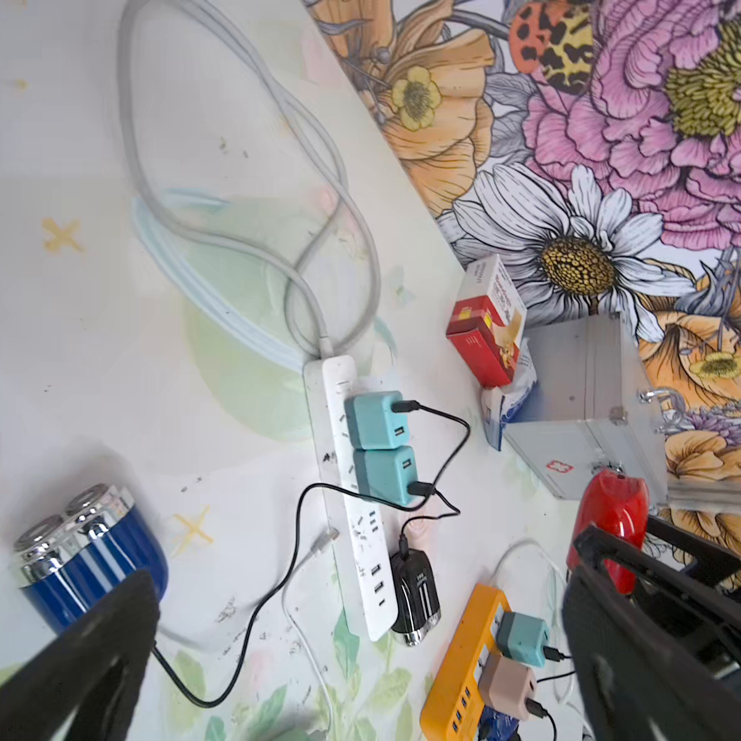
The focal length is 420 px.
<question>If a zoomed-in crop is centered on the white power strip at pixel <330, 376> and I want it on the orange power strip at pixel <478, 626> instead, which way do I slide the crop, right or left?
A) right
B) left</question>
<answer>A)</answer>
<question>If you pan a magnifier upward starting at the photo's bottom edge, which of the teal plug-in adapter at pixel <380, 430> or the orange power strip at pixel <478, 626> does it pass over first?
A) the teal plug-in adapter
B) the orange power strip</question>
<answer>B)</answer>
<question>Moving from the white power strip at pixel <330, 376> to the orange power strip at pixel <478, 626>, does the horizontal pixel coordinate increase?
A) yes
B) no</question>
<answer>A)</answer>
